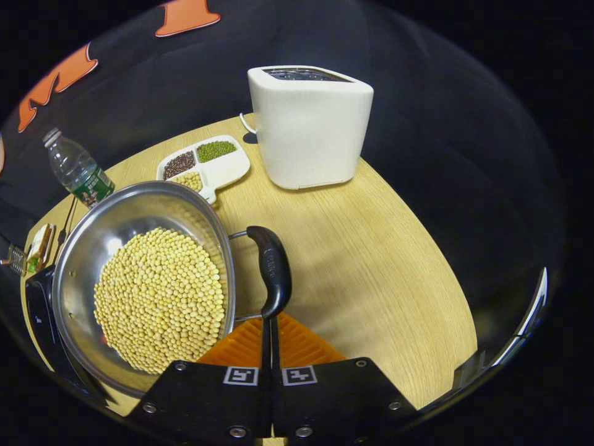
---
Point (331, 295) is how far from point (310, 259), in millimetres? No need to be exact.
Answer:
Approximately 50 millimeters.
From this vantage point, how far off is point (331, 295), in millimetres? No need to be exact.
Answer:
Approximately 194 millimeters.
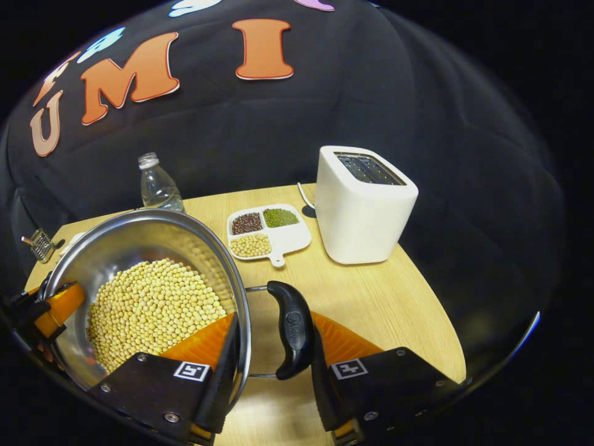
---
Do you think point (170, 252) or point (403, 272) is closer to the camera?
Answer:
Point (170, 252).
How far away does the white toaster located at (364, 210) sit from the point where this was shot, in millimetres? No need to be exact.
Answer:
Approximately 258 millimeters.
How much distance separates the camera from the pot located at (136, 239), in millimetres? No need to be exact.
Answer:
Approximately 181 millimeters.
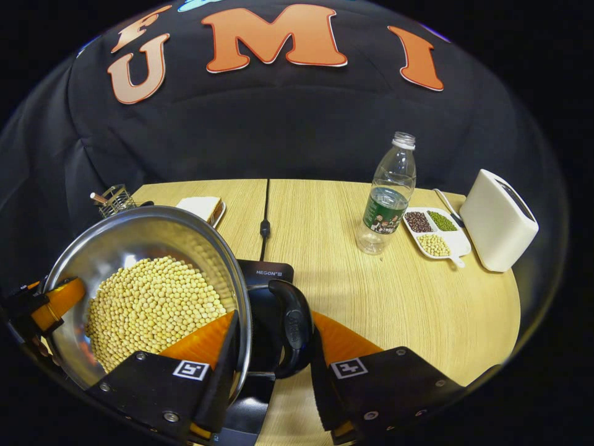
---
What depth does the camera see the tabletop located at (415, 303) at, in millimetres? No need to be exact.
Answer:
Approximately 261 millimeters.
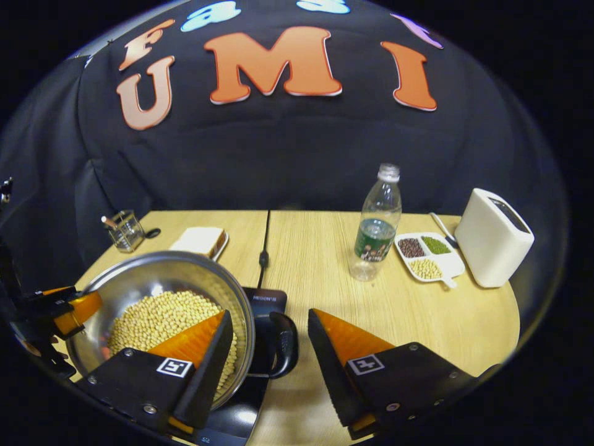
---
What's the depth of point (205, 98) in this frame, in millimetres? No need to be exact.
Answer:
Approximately 437 millimeters.
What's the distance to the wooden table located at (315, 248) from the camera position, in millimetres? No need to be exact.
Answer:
Approximately 439 millimeters.
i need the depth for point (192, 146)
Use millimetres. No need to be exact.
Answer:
Approximately 529 millimeters.
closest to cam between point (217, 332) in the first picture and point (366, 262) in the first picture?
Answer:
Point (217, 332) in the first picture.
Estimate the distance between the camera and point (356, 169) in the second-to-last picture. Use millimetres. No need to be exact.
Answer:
Approximately 597 millimeters.
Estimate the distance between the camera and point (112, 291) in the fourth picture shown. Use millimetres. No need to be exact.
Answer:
Approximately 181 millimeters.
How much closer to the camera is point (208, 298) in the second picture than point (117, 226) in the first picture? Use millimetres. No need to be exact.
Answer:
36 millimeters.
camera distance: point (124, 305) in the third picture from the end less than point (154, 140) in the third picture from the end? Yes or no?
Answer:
Yes.
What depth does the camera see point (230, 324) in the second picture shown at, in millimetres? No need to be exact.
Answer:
Approximately 105 millimeters.
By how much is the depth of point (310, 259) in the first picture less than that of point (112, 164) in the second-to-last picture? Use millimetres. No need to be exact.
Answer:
268 millimeters.
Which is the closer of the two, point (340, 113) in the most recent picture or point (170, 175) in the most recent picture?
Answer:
Point (340, 113) in the most recent picture.
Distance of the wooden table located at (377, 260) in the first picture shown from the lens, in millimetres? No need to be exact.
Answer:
Approximately 218 millimeters.
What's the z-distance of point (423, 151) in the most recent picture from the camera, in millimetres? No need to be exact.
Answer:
Approximately 518 millimeters.
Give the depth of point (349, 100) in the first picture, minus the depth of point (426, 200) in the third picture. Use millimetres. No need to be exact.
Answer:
-341 millimeters.
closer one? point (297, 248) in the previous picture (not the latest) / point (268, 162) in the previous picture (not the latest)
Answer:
Point (297, 248) in the previous picture (not the latest).
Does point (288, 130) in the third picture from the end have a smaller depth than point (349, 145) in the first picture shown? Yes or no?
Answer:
No.
